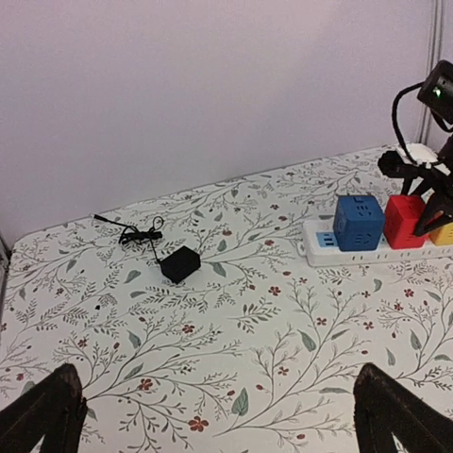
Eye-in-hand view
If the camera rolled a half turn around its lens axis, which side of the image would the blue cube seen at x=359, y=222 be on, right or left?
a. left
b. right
a
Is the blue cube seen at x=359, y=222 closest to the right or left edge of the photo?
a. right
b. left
a
